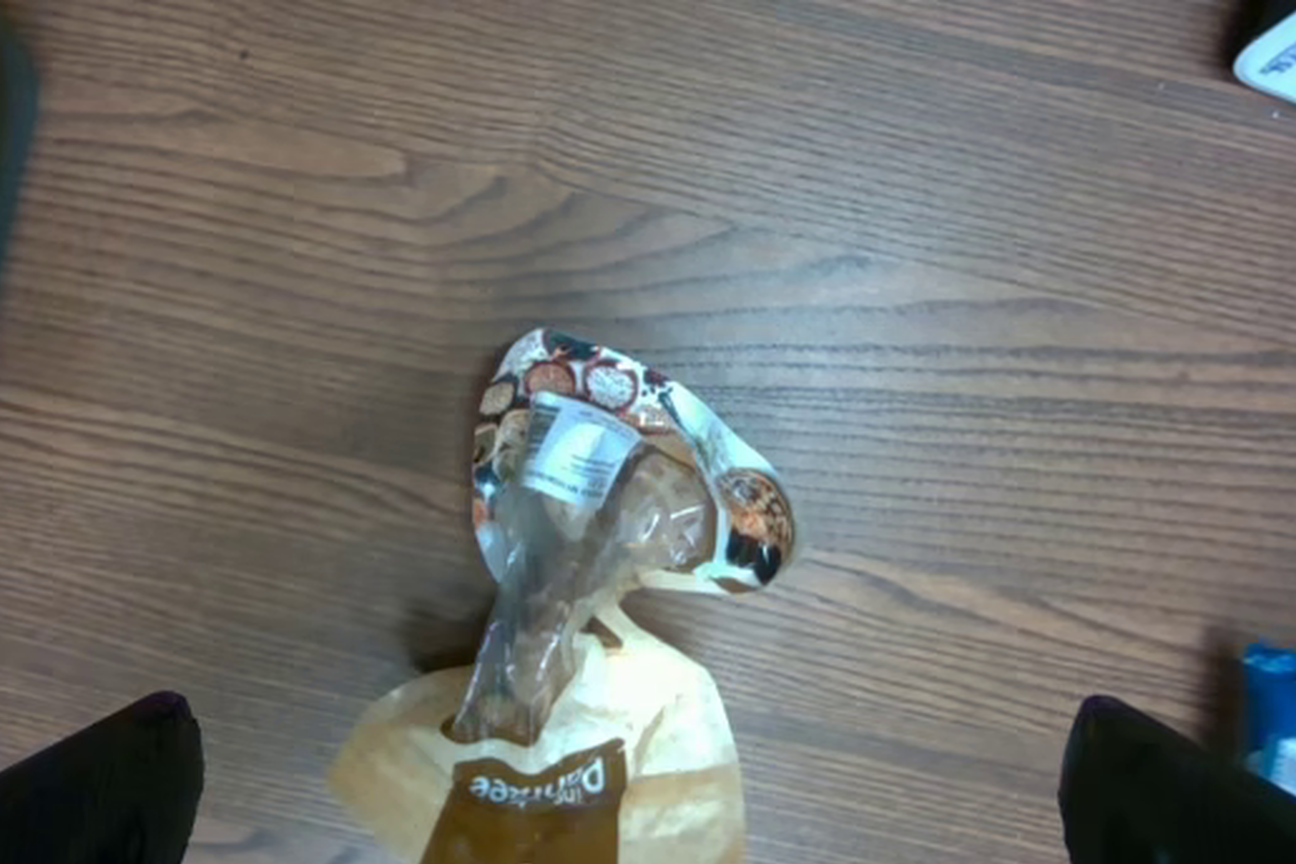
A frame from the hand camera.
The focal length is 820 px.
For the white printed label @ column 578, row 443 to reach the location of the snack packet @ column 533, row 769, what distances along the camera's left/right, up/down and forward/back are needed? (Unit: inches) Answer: 0.6 to the left, 4.6 down, 0.1 back
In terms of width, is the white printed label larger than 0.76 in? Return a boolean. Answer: true
